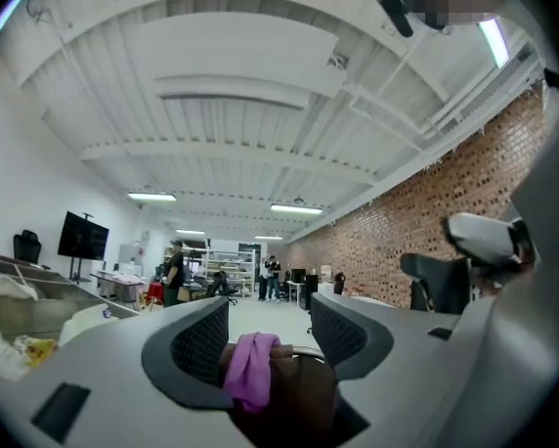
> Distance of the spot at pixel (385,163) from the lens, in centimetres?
229.3cm
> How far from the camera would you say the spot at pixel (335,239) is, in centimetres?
391.6cm
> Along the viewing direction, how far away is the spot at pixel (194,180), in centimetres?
288.5cm
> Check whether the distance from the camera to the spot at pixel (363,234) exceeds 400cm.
no
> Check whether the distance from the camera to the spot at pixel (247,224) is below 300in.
yes
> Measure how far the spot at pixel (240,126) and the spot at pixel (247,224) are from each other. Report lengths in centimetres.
353.0cm
